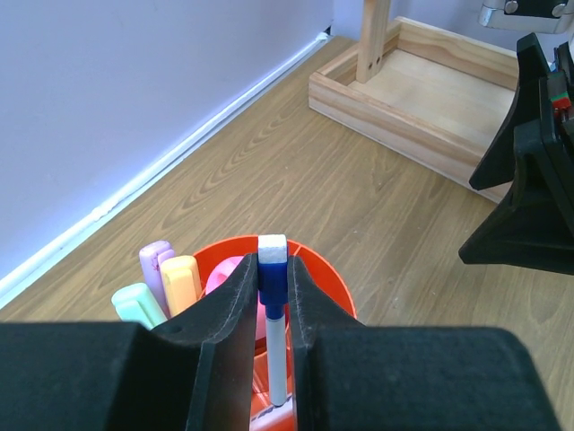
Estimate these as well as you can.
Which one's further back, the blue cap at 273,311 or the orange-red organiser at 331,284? the orange-red organiser
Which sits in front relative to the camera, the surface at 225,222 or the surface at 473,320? the surface at 473,320
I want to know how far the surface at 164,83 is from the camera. 443 mm
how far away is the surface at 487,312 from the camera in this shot 336 mm
